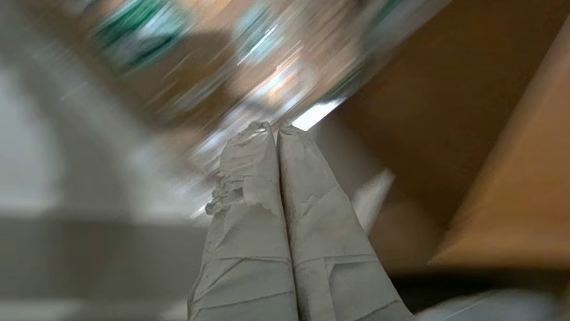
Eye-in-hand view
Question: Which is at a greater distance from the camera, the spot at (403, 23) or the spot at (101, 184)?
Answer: the spot at (101, 184)

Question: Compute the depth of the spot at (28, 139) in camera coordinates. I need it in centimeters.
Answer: about 45.6cm

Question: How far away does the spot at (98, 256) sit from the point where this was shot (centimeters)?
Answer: about 49.9cm

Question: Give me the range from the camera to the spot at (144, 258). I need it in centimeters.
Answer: about 52.1cm

